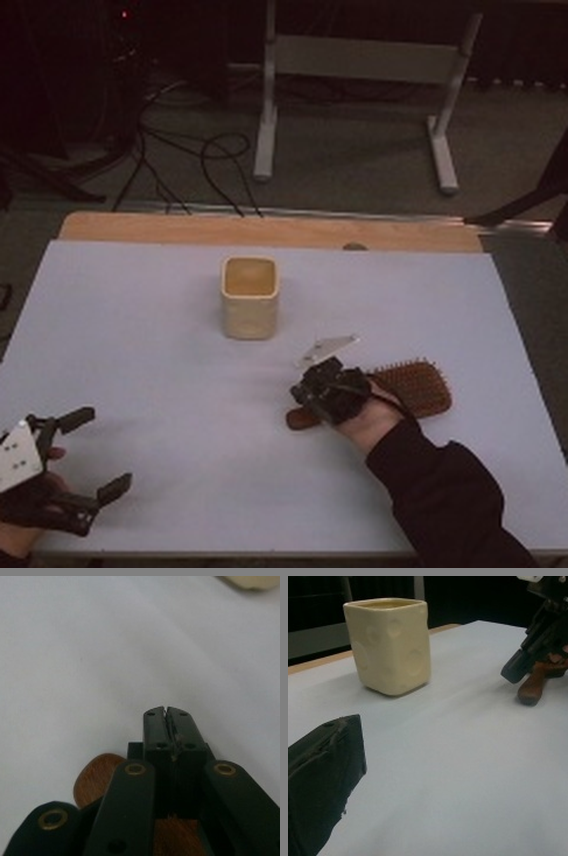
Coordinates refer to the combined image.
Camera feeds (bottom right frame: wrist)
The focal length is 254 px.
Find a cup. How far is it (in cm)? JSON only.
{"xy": [389, 642], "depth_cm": 29.2}
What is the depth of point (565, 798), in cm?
19.9
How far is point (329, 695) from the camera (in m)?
0.341
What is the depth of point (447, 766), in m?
0.228
